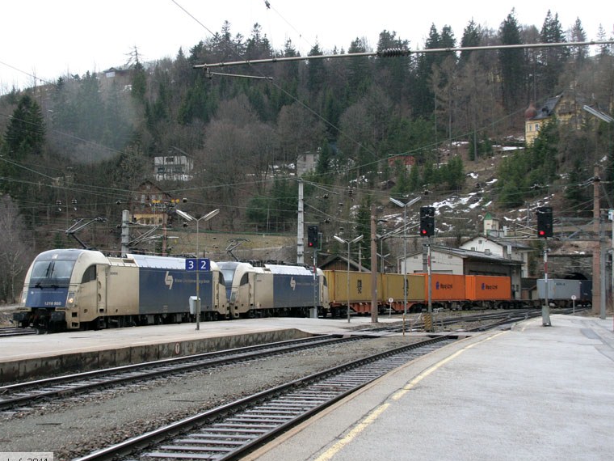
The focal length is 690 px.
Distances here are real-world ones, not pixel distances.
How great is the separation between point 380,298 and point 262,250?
24869 mm

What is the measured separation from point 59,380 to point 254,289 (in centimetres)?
2582

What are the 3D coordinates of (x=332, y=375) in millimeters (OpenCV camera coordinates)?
(547, 3128, 14920)

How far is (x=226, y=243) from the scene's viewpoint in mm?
60028

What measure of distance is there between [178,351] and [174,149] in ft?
169

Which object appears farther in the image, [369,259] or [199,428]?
[369,259]

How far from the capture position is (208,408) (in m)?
10.3

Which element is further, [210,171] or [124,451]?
[210,171]

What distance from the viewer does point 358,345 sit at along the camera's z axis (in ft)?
76.8

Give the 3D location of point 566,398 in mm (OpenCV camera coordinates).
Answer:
(4173, 2696, 11234)

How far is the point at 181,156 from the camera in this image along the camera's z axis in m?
67.7

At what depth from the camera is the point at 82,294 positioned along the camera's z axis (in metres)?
25.6

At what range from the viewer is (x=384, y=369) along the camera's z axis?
1602 cm

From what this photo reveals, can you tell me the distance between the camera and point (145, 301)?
2975 centimetres

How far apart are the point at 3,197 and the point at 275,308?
29806 mm

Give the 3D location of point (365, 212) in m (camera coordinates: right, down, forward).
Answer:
(6.37, -1.98, 75.62)

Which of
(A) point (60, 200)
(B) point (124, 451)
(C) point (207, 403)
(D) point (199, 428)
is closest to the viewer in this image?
(B) point (124, 451)

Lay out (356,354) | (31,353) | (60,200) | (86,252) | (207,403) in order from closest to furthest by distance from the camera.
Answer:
(207,403) → (31,353) → (356,354) → (86,252) → (60,200)

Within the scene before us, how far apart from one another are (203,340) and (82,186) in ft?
120

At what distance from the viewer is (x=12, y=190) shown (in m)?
58.3

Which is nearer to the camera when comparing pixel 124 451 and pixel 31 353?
pixel 124 451

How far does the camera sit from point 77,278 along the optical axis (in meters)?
25.4

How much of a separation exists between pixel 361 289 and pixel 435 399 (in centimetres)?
3923
